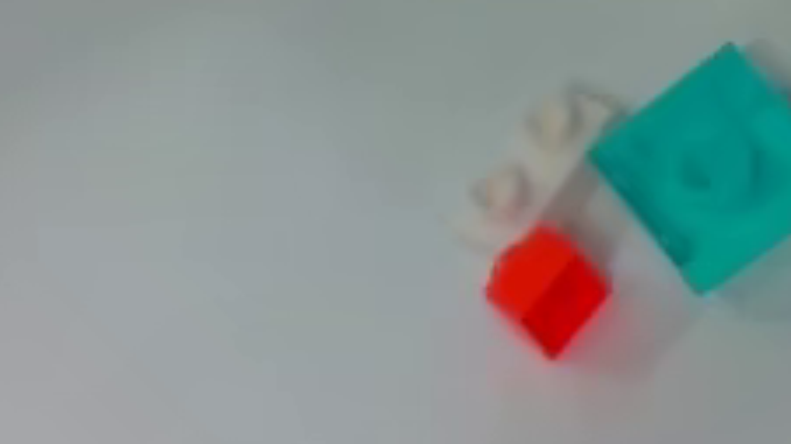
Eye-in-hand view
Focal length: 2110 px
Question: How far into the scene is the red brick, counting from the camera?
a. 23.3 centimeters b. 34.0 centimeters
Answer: b

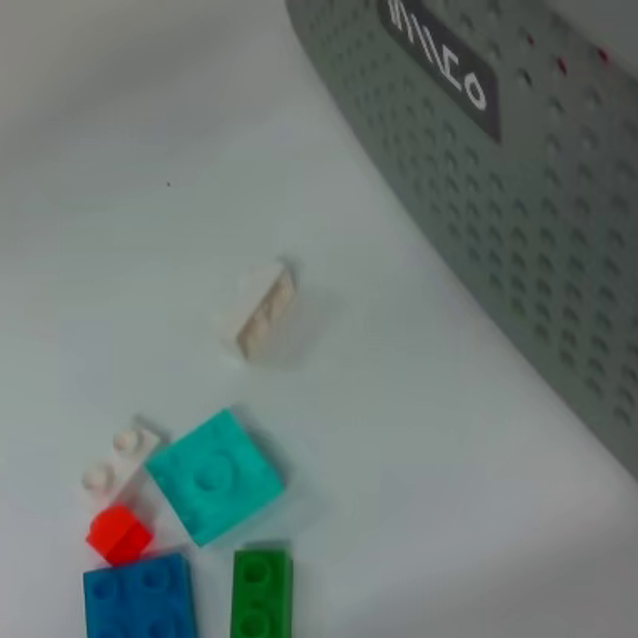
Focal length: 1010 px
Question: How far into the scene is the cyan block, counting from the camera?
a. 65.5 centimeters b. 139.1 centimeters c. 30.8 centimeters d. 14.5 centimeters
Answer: c

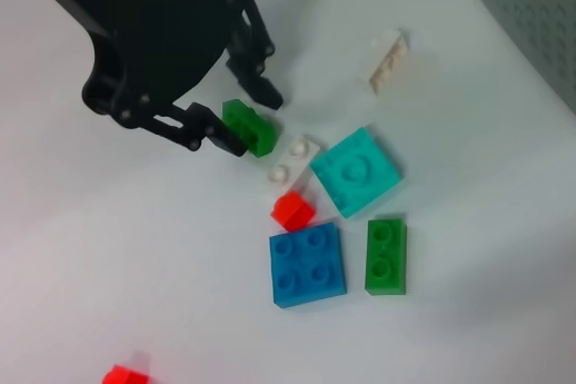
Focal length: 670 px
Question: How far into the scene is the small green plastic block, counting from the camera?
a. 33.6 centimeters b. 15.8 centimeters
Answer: a

